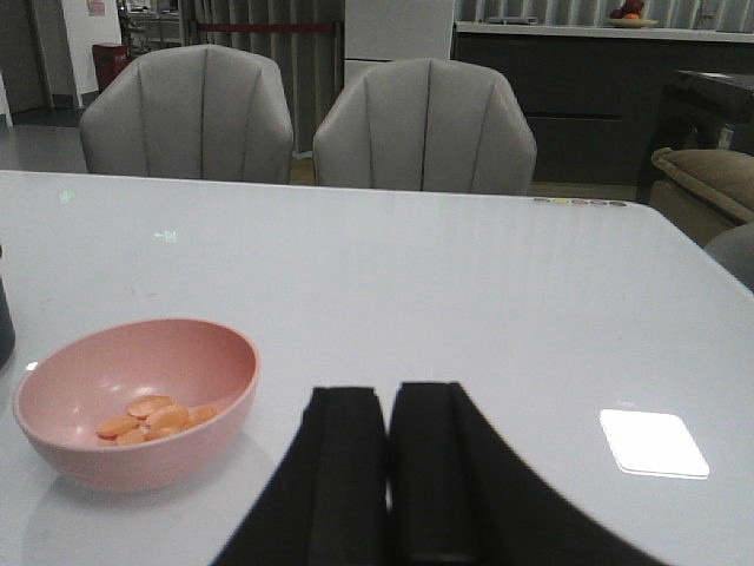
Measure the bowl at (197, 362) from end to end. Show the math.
Actual size ≈ 12.7 cm
Edge pixels: (26, 434), (255, 377)
Size in the image = sqrt((255 - 26)^2 + (434 - 377)^2) = 236 px
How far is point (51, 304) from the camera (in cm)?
53.6
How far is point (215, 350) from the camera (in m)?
0.403
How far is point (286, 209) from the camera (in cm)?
80.9
